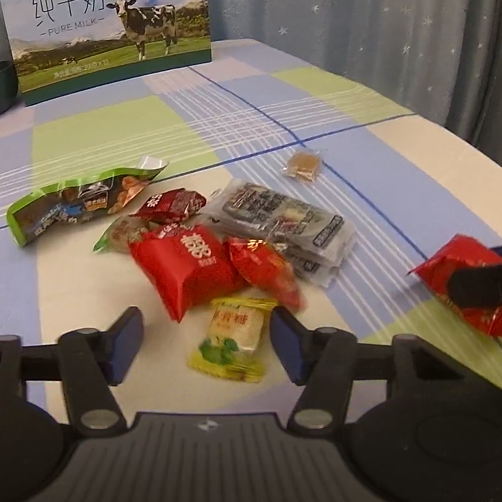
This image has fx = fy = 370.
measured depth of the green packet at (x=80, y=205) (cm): 22
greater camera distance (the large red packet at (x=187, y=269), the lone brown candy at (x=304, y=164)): lone brown candy
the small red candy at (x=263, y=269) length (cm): 4
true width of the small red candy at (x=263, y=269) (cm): 2
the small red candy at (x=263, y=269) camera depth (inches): 6
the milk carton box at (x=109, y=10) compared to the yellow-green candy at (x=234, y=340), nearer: yellow-green candy
